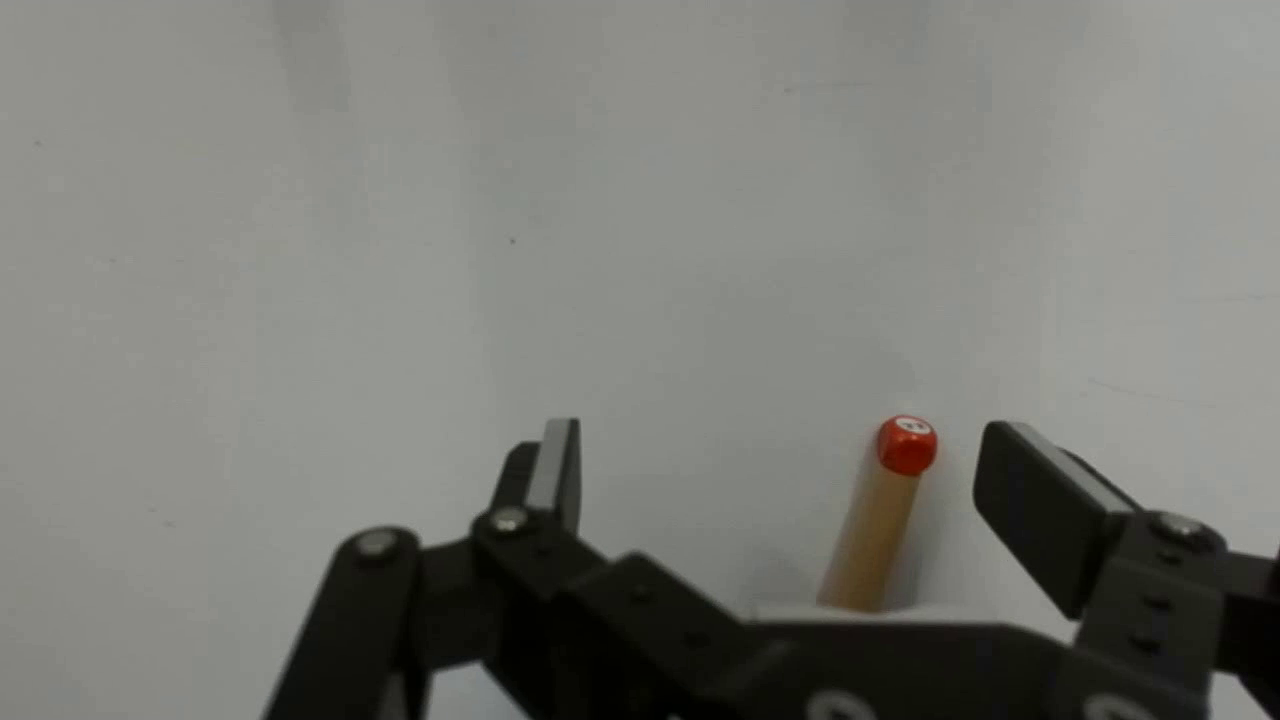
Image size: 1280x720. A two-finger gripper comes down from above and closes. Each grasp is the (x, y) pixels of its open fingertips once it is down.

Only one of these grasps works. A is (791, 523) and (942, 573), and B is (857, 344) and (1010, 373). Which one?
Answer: A

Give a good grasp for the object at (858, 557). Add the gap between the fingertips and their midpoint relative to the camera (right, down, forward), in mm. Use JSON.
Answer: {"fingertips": [[808, 503], [943, 538]], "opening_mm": 36, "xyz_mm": [63, 42, 195]}

